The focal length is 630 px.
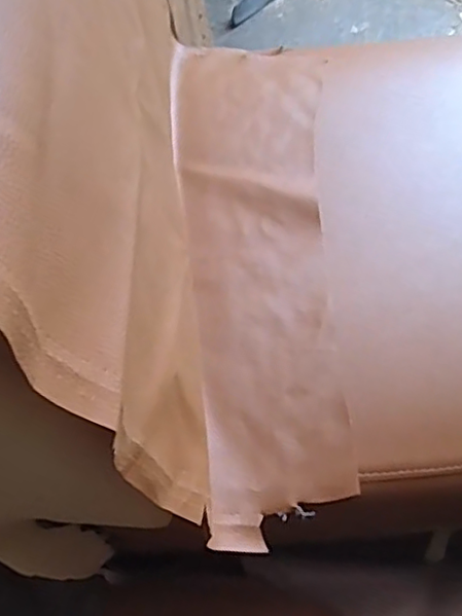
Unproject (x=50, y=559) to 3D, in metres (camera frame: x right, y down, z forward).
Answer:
(-0.107, 0.150, 0.379)

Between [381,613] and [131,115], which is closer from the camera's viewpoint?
[131,115]

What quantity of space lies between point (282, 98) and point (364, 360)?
0.670ft

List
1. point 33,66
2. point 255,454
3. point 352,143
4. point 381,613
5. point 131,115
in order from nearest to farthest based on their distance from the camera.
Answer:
point 33,66, point 131,115, point 255,454, point 352,143, point 381,613

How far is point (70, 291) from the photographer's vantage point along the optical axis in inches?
7.39

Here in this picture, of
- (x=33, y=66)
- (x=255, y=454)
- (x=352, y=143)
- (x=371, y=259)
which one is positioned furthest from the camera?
(x=352, y=143)

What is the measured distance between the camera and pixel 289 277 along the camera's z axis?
0.383 meters

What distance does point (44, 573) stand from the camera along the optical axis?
1.253ft

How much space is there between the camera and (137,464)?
0.242 m

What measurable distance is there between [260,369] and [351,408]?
0.054 metres

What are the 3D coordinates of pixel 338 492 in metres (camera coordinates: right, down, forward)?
(0.058, 0.100, 0.349)

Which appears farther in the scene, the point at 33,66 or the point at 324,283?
the point at 324,283

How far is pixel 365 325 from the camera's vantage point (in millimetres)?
367

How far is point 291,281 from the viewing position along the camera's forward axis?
1.254 ft

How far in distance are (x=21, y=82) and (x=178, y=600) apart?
1.571ft

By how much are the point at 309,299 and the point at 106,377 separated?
199 millimetres

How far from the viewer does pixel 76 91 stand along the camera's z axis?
207 millimetres

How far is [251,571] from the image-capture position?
536 millimetres

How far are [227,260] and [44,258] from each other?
22.4 cm

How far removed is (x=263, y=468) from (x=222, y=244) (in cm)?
13.9

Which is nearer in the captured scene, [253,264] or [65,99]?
[65,99]

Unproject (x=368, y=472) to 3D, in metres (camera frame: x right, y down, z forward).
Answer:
(0.075, 0.089, 0.350)

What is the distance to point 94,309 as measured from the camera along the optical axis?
0.199m
